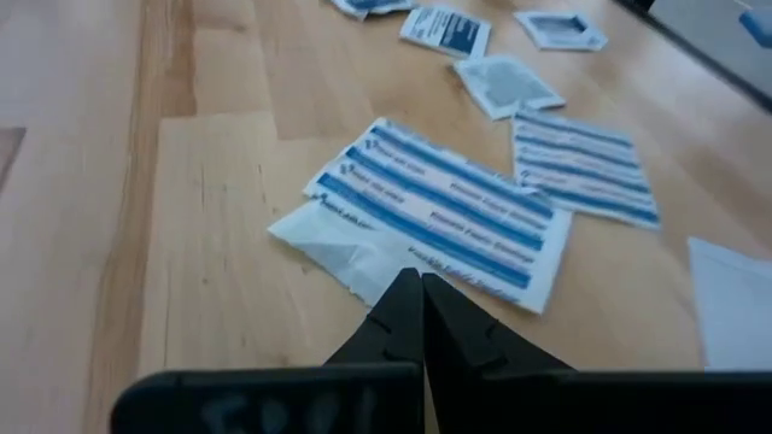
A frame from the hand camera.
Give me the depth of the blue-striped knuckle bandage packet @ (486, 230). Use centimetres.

~13.9 centimetres.

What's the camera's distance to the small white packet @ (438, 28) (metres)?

~0.232 metres.

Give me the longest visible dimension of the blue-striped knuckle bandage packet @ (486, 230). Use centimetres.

~8.9 centimetres.

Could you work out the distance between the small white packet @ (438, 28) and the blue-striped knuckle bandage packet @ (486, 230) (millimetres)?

~150 millimetres.

